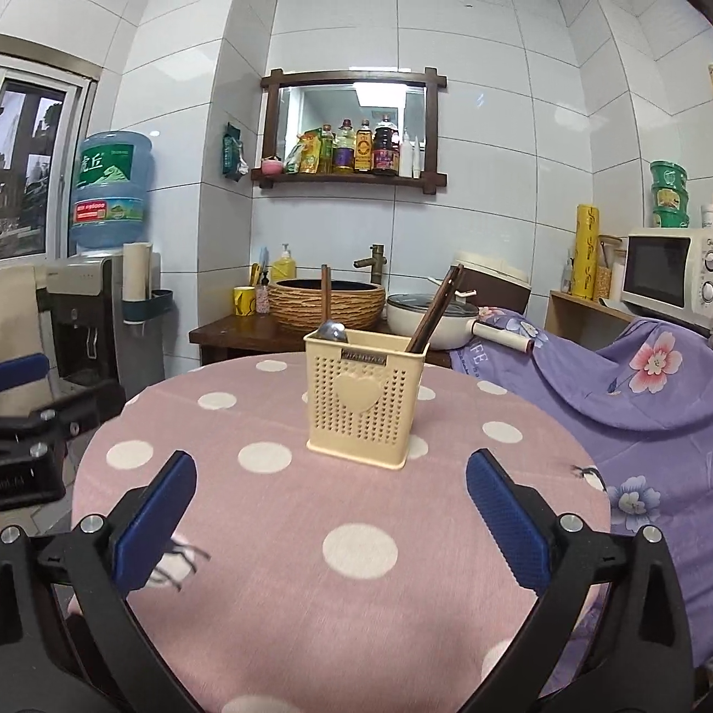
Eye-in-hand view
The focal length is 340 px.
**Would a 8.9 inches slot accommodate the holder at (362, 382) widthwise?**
Yes.

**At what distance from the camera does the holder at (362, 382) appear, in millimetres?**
389 millimetres.

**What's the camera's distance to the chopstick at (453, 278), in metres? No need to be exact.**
0.40 metres.

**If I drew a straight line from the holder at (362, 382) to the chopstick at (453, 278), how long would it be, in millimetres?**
174 millimetres.

